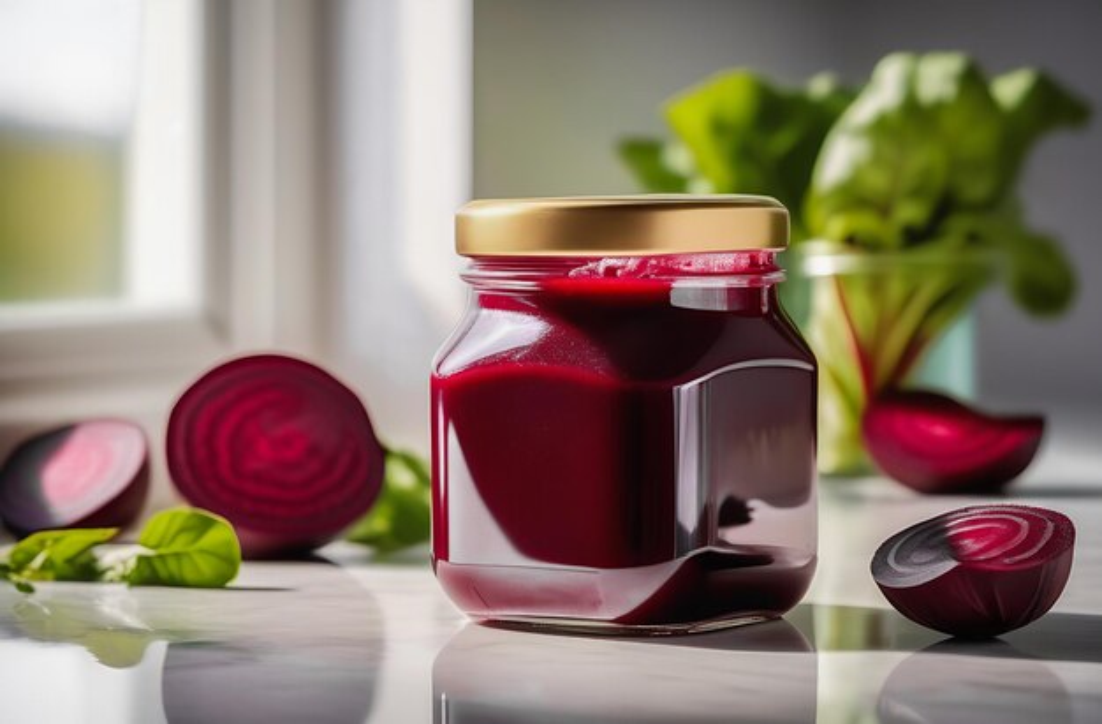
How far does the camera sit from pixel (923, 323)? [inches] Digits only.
37.1

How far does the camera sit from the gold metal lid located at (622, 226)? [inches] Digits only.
23.6

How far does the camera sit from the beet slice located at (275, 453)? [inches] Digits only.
28.7

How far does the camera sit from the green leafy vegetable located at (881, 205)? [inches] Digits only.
36.3

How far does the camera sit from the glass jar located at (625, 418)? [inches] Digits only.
23.4

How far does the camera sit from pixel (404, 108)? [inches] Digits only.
36.8

